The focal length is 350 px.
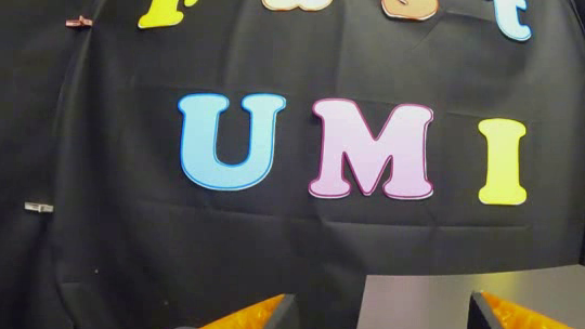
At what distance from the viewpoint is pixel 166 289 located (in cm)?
100.0

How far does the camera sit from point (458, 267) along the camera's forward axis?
3.025 ft

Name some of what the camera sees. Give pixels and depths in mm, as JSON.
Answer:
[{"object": "grey appliance", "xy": [431, 318], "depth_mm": 333}]

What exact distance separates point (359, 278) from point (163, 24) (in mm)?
1153

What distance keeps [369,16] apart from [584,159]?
90.3 cm

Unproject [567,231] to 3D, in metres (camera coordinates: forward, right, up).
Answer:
(0.850, 0.841, -0.253)

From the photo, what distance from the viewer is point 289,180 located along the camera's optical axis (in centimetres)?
100.8

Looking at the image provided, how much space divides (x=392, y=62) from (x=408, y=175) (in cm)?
40.9

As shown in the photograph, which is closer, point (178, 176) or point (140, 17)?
point (178, 176)

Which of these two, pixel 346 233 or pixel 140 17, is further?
pixel 140 17

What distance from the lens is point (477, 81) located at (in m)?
0.99

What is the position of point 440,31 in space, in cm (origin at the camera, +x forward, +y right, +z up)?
(102.0, 46.4, 50.9)

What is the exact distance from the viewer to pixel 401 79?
1.02m

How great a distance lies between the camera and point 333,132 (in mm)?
1013

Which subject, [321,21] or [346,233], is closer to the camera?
[346,233]

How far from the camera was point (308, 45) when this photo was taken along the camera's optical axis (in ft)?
3.47

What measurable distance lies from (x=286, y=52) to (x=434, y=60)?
1.544ft

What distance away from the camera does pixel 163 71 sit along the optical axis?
1.09m
